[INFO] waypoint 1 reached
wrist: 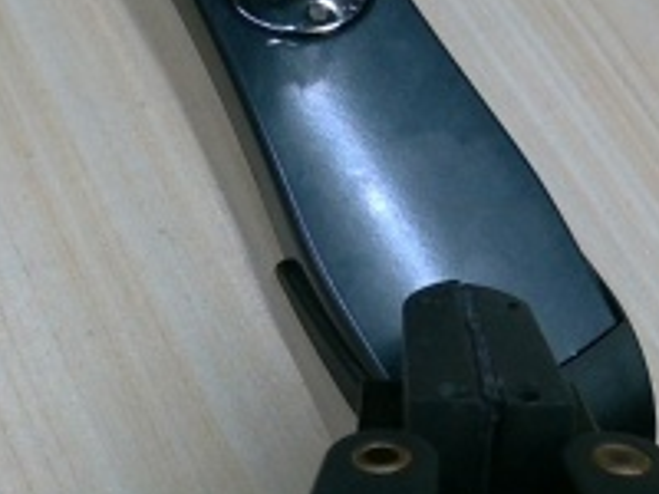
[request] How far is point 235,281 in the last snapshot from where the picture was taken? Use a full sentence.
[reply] The depth of point 235,281 in the last snapshot is 129 mm.
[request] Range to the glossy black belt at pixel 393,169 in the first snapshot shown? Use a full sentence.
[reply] The glossy black belt at pixel 393,169 in the first snapshot shown sits 125 mm from the camera.
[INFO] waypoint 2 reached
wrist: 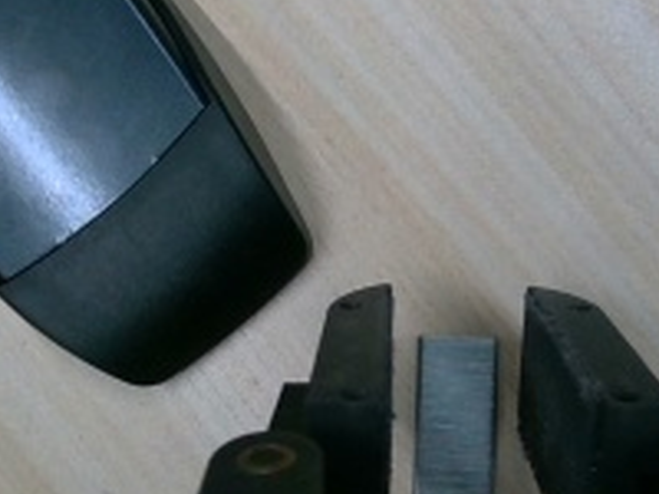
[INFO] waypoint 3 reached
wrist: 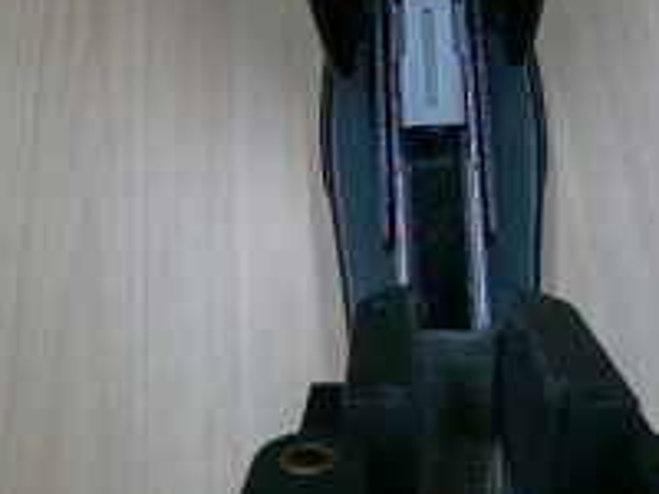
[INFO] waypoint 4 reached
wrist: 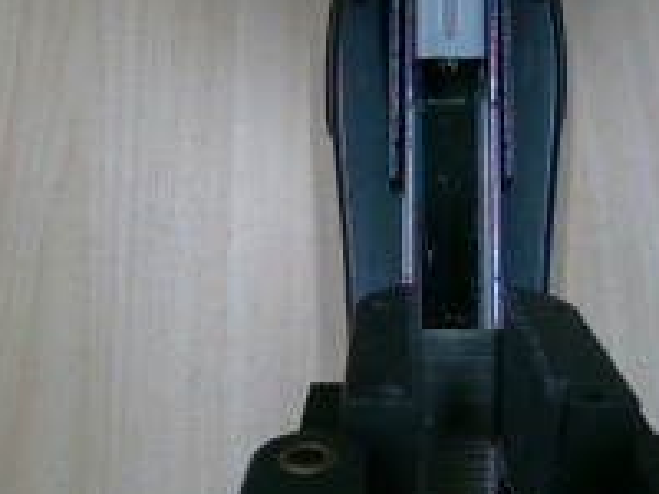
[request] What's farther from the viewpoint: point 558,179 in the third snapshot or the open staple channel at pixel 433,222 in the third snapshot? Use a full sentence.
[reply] Comparing the open staple channel at pixel 433,222 in the third snapshot and point 558,179 in the third snapshot, the more distant object is point 558,179 in the third snapshot.
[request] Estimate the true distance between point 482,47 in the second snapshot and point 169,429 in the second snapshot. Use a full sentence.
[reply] Point 482,47 in the second snapshot and point 169,429 in the second snapshot are 85 mm apart.
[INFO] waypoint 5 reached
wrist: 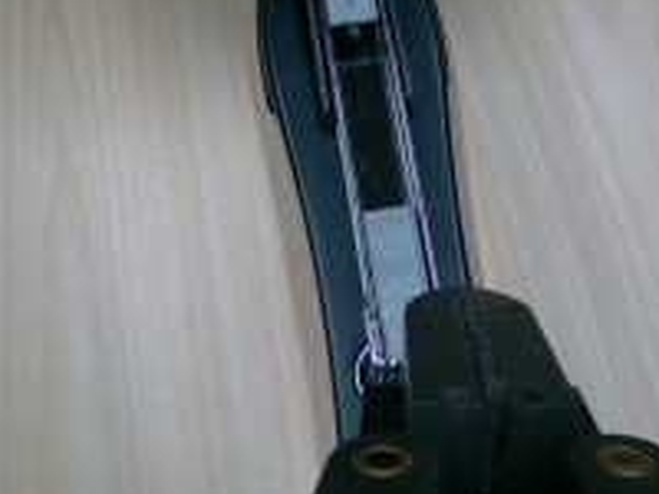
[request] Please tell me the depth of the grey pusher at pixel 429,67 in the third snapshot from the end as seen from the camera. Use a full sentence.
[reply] The distance between the lens and the grey pusher at pixel 429,67 in the third snapshot from the end is 142 mm.
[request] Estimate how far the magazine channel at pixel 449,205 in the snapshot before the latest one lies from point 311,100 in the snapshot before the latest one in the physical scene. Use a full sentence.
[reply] The magazine channel at pixel 449,205 in the snapshot before the latest one lies at a distance from point 311,100 in the snapshot before the latest one of about 71 mm.
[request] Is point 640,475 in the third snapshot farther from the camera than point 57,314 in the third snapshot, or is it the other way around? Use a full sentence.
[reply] Between point 57,314 in the third snapshot and point 640,475 in the third snapshot, the one that lies farther from the camera is point 57,314 in the third snapshot.
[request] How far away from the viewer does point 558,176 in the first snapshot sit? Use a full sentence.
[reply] Point 558,176 in the first snapshot lies at roughly 150 mm from the camera.
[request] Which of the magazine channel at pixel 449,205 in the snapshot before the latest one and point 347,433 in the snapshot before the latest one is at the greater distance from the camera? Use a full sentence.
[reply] Seen from the camera, of the magazine channel at pixel 449,205 in the snapshot before the latest one and point 347,433 in the snapshot before the latest one the further one is the magazine channel at pixel 449,205 in the snapshot before the latest one.
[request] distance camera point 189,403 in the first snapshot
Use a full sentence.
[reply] The range from the camera to point 189,403 in the first snapshot is 119 mm.
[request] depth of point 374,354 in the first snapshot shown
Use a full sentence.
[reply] The z-distance from the camera to point 374,354 in the first snapshot shown is 111 mm.
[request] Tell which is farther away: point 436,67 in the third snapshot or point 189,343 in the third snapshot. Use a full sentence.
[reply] Seen from the camera, of point 436,67 in the third snapshot and point 189,343 in the third snapshot the further one is point 189,343 in the third snapshot.
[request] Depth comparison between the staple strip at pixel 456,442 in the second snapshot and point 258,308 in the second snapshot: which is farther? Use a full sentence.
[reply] Of the staple strip at pixel 456,442 in the second snapshot and point 258,308 in the second snapshot, the more distant from the viewpoint is point 258,308 in the second snapshot.
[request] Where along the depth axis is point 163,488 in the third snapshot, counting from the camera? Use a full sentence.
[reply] Along the camera's viewing axis, point 163,488 in the third snapshot is 170 mm out.
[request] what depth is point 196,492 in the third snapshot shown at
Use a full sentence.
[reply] Point 196,492 in the third snapshot shown lies at roughly 168 mm from the camera.
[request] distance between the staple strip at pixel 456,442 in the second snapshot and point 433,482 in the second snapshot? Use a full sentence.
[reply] Measured in 3D, the distance from the staple strip at pixel 456,442 in the second snapshot to point 433,482 in the second snapshot is 6 mm.
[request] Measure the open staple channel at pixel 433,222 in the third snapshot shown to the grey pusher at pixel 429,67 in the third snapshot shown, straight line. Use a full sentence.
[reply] Measured in 3D, the distance from the open staple channel at pixel 433,222 in the third snapshot shown to the grey pusher at pixel 429,67 in the third snapshot shown is 33 mm.
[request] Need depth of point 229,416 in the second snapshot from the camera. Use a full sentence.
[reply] The distance from the camera to point 229,416 in the second snapshot comes out to 125 mm.
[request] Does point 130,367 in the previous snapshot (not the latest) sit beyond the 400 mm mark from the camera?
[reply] no
